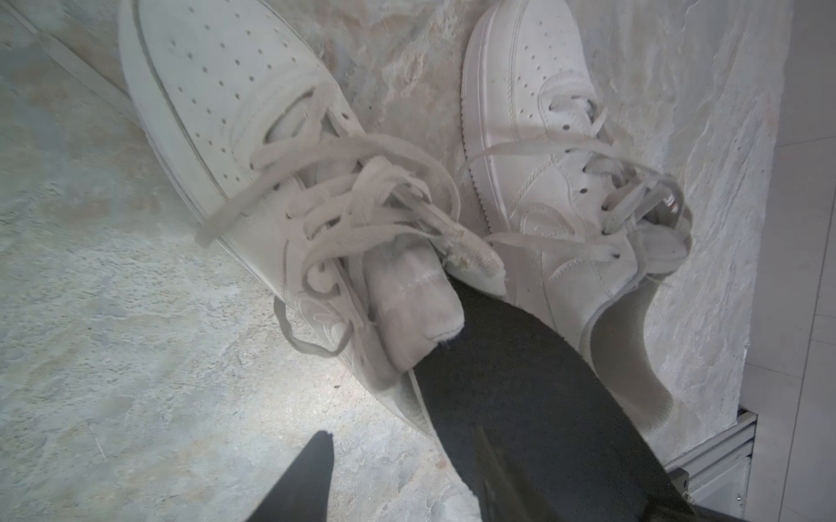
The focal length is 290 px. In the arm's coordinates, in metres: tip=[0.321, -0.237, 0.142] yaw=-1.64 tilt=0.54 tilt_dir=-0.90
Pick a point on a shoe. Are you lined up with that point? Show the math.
Shoe: pixel (590, 227)
Where the gripper would land: (335, 330)
Offset right in the image ≈ 0.122 m
Offset up in the image ≈ 0.067 m
Image right, in the arm's axes = (cos(yaw), sin(yaw)) = (cos(-1.64), sin(-1.64)) = (-0.069, -0.998)
Image up, in the arm's axes = (-sin(yaw), cos(yaw)) = (0.998, -0.069)
Move = offset right × image right + offset up × image up = 0.122 × (-0.069, -0.998) + 0.067 × (0.998, -0.069) = (0.058, -0.126) m
Goal = tip + move = (0.321, -0.237) + (0.058, -0.126) = (0.379, -0.363) m
Distance to move = √(0.058² + (-0.126)²) = 0.139 m
Lined up (within 0.02 m)? 0.139 ≥ 0.02, so no
